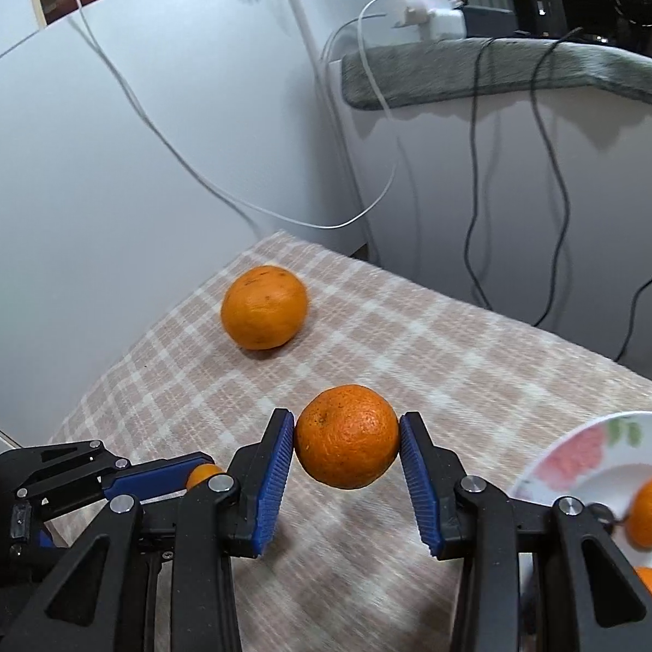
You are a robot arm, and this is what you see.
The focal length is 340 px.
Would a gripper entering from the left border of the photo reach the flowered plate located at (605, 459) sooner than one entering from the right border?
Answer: No
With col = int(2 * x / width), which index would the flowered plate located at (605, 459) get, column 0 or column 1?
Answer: Column 1
